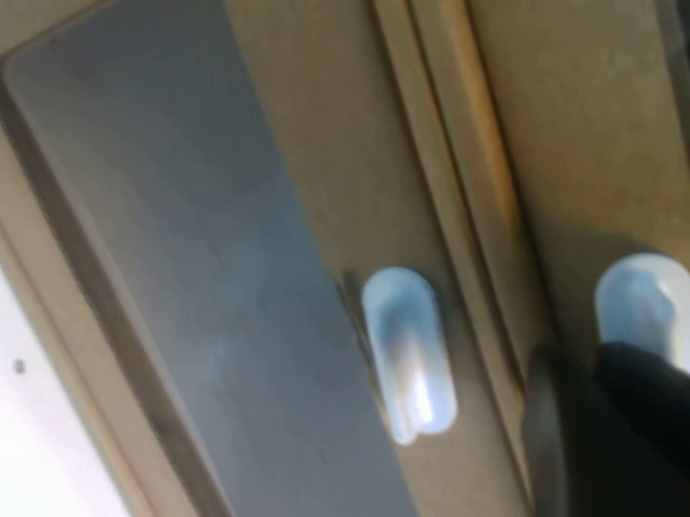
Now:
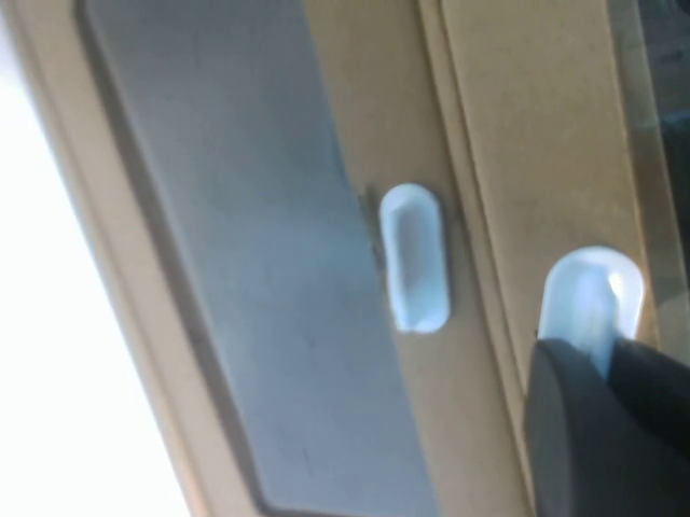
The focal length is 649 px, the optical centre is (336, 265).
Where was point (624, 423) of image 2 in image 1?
on the gripper
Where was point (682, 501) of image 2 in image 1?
on the gripper
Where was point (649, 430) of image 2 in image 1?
on the gripper
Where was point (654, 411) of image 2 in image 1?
on the gripper
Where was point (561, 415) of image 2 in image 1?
on the gripper
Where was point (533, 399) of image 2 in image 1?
on the gripper
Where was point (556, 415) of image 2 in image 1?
on the gripper
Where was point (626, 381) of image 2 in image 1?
on the gripper
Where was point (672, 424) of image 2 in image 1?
on the gripper
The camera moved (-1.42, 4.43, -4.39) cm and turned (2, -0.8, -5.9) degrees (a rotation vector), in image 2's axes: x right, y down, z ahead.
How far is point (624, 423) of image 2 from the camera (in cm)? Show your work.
Same point in image 1: it moves with the camera, so can't triangulate
Estimated depth ≈ 8.2 cm
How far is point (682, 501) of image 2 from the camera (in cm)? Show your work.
Same point in image 1: it moves with the camera, so can't triangulate
Estimated depth ≈ 6.0 cm
